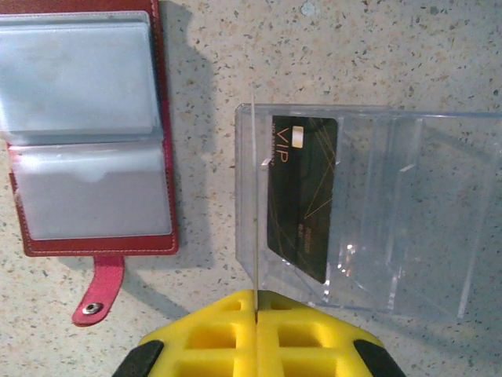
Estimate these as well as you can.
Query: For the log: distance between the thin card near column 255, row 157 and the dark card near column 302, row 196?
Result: 0.046m
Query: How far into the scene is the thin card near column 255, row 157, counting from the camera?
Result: 0.193m
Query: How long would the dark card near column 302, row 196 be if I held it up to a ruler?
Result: 0.082m
